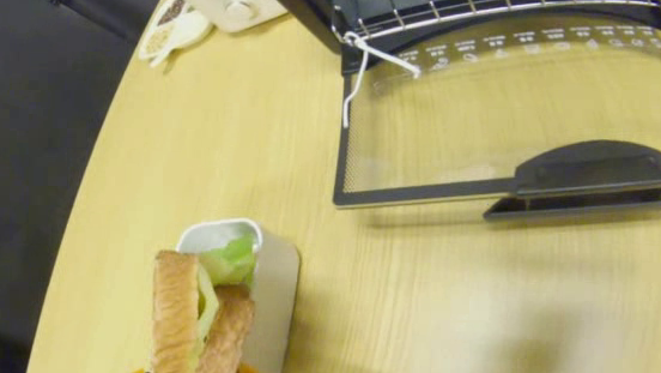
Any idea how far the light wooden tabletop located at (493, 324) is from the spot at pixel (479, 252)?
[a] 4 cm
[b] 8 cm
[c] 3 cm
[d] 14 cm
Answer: [a] 4 cm
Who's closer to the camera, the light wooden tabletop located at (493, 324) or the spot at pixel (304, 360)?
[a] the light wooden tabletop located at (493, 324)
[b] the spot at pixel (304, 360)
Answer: [a] the light wooden tabletop located at (493, 324)
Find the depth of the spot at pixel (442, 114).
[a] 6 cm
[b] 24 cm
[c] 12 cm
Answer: [b] 24 cm
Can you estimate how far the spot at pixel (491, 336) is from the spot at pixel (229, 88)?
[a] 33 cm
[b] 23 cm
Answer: [a] 33 cm
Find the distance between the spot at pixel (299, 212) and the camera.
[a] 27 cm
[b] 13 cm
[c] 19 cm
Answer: [a] 27 cm
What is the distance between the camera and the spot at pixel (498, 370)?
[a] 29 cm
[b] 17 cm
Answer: [b] 17 cm
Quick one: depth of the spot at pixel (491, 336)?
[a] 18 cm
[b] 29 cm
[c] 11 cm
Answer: [a] 18 cm
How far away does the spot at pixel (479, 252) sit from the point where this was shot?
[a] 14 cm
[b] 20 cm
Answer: [b] 20 cm
